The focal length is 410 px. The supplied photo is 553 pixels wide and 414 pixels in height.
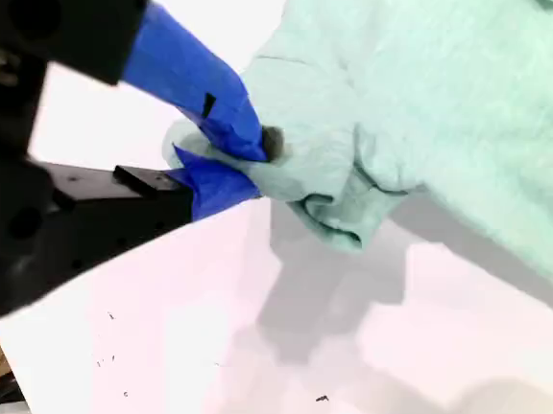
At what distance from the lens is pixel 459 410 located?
10.9 cm

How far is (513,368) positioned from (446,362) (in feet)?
0.052

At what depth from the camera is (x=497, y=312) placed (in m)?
0.107

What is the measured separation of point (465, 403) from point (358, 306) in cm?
3.9

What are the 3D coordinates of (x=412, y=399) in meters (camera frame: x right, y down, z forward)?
(0.038, 0.059, 0.118)

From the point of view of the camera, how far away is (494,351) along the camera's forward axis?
0.106 m

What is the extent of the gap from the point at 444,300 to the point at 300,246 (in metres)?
0.056

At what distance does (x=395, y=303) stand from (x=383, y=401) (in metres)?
0.030

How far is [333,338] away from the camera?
0.138m

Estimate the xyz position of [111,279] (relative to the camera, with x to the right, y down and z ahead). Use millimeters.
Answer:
(-92, 45, 244)

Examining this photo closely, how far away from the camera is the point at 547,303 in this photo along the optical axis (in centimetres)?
10.1

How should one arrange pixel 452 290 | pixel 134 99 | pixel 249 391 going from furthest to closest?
pixel 134 99
pixel 249 391
pixel 452 290

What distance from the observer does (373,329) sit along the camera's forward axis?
12.8 centimetres

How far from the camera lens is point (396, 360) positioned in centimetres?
12.2

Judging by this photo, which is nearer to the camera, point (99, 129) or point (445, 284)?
point (445, 284)

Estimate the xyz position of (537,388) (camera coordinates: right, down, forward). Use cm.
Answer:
(6.2, 4.7, 9.9)

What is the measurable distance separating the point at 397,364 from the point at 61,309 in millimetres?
230

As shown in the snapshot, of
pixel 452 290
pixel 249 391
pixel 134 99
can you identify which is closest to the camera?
pixel 452 290

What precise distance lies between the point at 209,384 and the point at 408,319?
0.309ft

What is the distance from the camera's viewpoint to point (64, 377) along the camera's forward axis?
0.844ft

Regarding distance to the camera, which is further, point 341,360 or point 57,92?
point 57,92

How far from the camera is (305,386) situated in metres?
0.142
